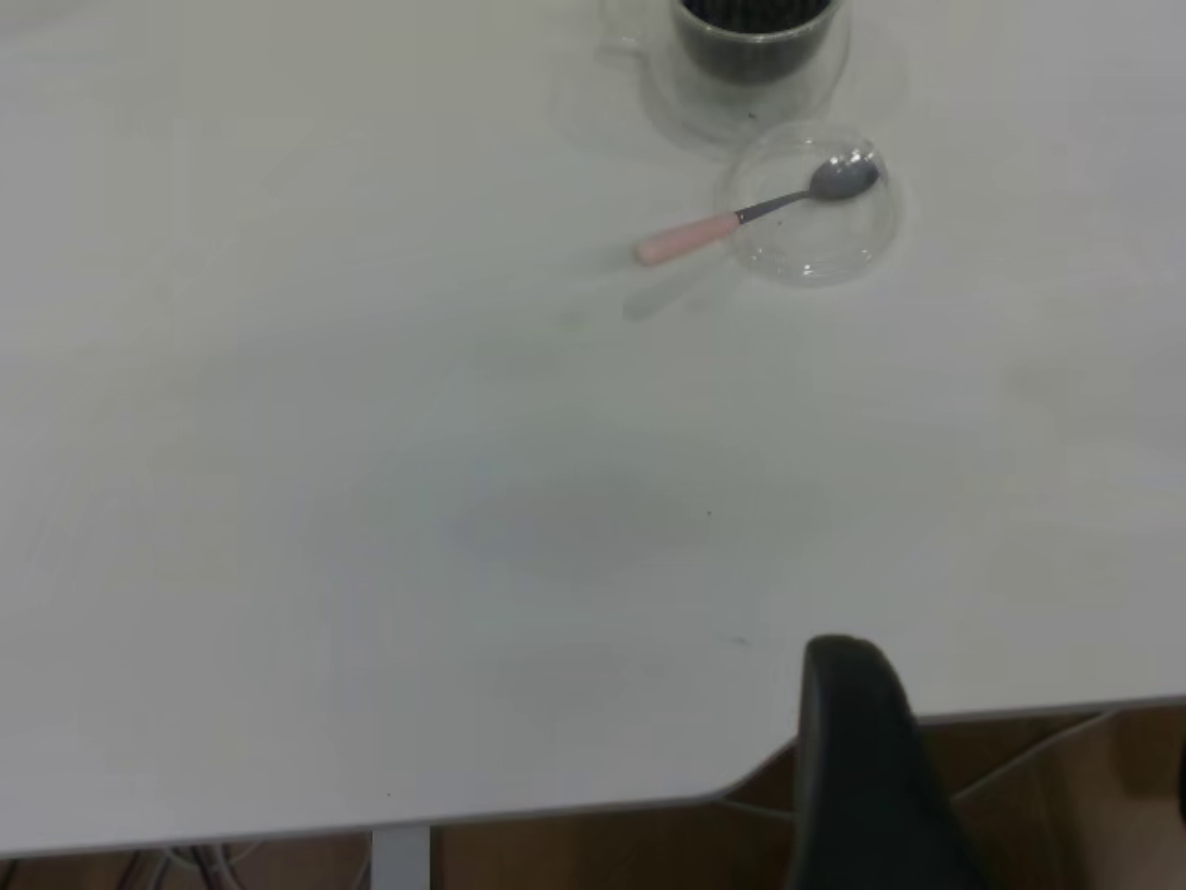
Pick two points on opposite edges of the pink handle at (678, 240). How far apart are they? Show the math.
Physical size: about 5.3 cm
Edges: (636, 258), (736, 218)
Size in pixels = sqrt((736 - 636)^2 + (258 - 218)^2) = 108 px
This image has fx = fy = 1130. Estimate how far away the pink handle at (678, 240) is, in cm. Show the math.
Depth = focal length * physical size / size in pixels = 1130 * 5.3 / 108 = 55.5 cm
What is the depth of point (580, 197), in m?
0.573
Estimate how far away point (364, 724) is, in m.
0.466
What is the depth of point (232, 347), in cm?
54.2
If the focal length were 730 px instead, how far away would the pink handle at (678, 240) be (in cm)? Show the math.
Depth = focal length * physical size / size in pixels = 730 * 5.3 / 108 = 35.8 cm
